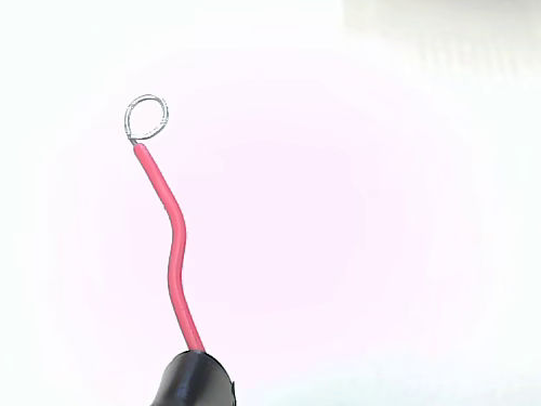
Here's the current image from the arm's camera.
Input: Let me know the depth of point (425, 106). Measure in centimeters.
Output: I'd estimate 28.0 centimeters.
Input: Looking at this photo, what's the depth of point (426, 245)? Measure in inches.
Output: About 10.0 inches.
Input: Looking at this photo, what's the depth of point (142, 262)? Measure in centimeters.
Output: 26.0 centimeters.
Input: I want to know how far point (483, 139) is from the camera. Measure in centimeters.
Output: Roughly 27.2 centimeters.
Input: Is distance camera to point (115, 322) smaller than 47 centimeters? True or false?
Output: true
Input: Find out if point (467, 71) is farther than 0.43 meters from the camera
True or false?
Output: false
